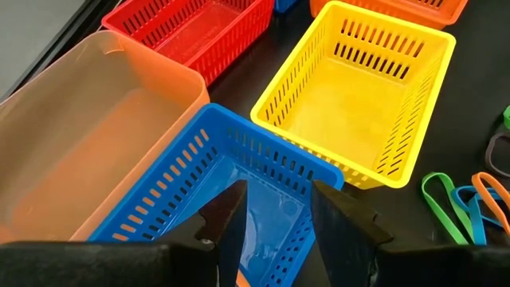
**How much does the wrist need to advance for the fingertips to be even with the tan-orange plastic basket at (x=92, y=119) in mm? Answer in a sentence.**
Along the gripper's pointing direction, the tan-orange plastic basket at (x=92, y=119) lies ahead of the fingertips by 149 millimeters.

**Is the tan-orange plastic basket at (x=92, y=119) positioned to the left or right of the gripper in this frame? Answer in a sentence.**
To line up with the tan-orange plastic basket at (x=92, y=119), the gripper must shift left.

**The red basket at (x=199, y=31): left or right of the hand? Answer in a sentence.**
From the hand's current position, the red basket at (x=199, y=31) is to the left.

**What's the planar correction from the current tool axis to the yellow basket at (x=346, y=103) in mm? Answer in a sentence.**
The alignment correction needed for the yellow basket at (x=346, y=103) in the gripper's frame is 76 millimeters to the right and 9 millimeters up.

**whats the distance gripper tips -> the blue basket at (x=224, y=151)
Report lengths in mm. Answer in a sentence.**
The straight-line distance between the gripper tips and the blue basket at (x=224, y=151) is 125 millimeters.

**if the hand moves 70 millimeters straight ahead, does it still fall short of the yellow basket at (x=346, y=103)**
Yes.

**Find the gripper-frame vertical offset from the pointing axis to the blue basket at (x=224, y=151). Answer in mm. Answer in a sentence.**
The up/down move of the end effector in its own frame that lines it up with the blue basket at (x=224, y=151) is 26 millimeters down.

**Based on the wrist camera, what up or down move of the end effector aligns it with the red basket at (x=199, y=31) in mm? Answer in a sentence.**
In the eye-in-hand camera, the up/down gap between the gripper's aim and the red basket at (x=199, y=31) is 80 millimeters up.

